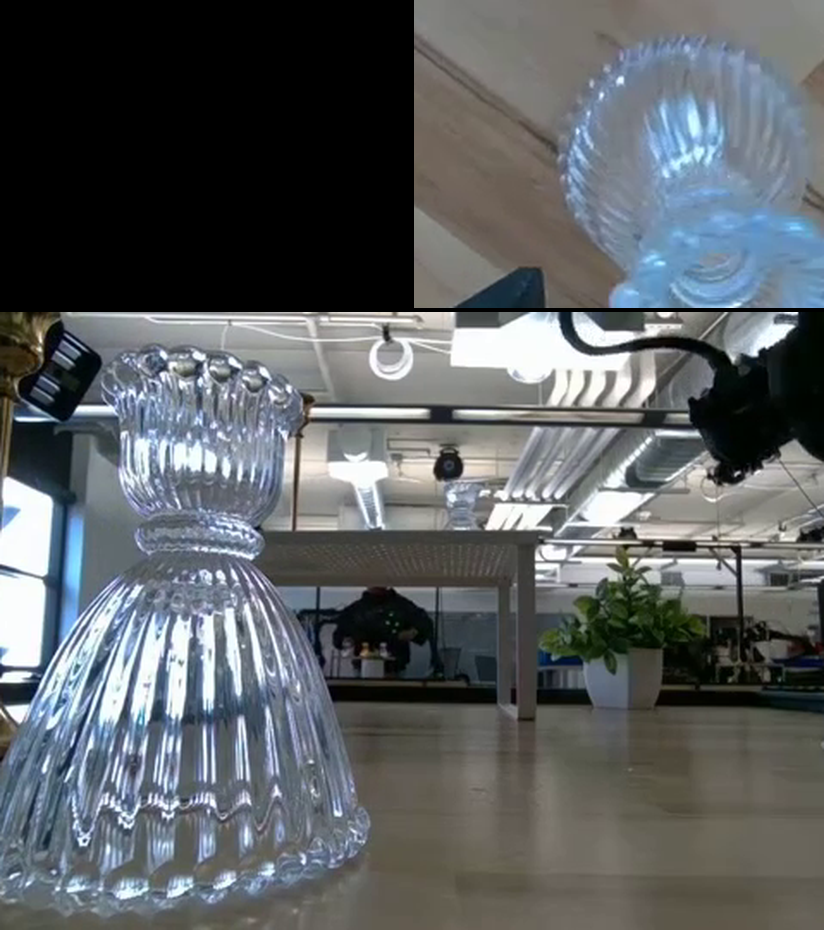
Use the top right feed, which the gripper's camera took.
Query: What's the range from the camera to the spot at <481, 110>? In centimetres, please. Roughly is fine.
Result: approximately 18 centimetres
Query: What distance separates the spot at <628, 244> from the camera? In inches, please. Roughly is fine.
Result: approximately 7 inches
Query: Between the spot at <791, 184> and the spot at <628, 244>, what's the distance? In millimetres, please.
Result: approximately 52 millimetres
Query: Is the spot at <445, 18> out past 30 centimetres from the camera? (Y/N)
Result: N
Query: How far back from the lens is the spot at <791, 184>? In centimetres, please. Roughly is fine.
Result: approximately 18 centimetres
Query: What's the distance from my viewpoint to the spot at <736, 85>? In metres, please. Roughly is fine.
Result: approximately 0.17 metres
